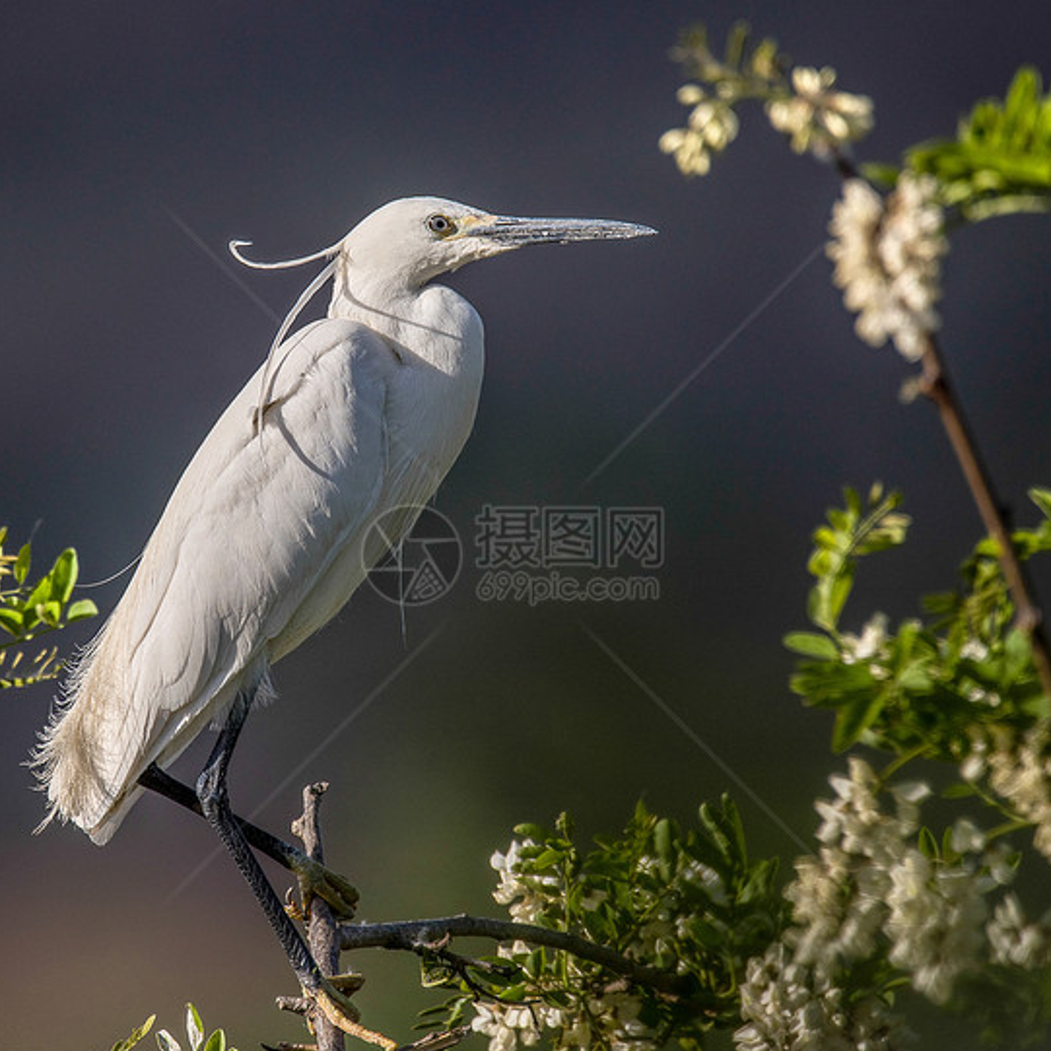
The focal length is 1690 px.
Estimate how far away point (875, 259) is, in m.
0.457
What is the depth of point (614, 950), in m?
0.732
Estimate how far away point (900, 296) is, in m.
0.454
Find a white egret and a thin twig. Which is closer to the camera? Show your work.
White egret: at (284, 525), depth ≈ 92.4 cm
Thin twig: at (508, 933), depth ≈ 71.9 cm
Depths: 71.9 < 92.4
Answer: thin twig
